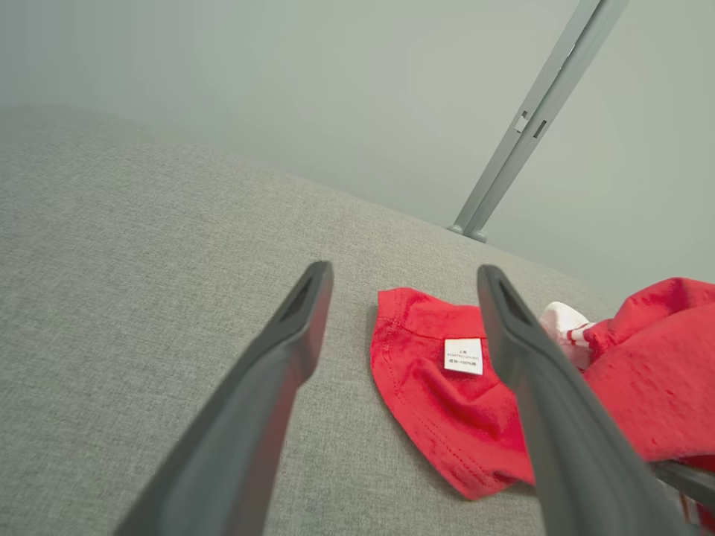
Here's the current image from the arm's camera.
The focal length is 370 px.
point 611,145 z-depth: 0.584 metres
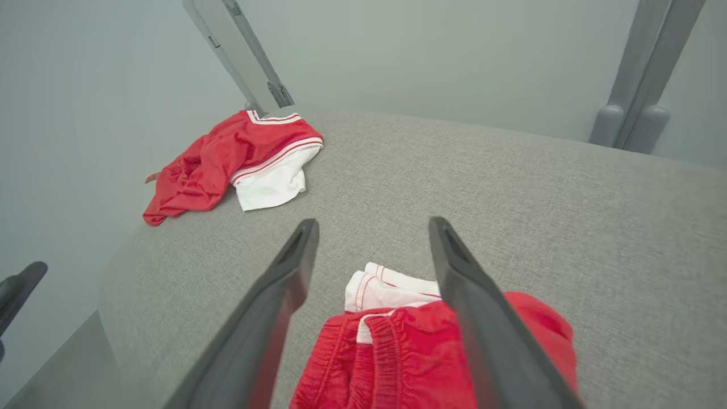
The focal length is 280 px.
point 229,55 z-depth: 0.765 metres
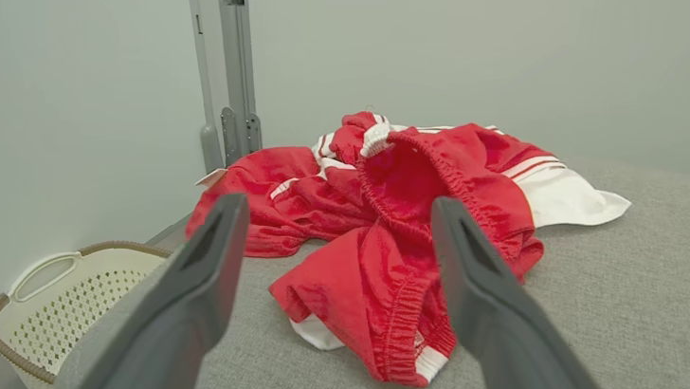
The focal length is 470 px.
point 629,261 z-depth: 0.321 metres
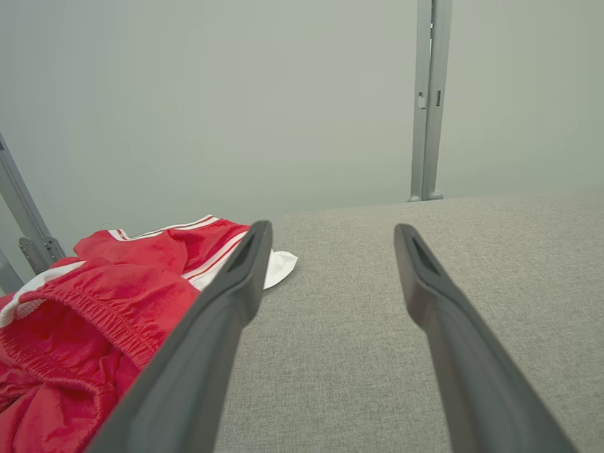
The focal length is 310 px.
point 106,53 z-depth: 0.521 metres
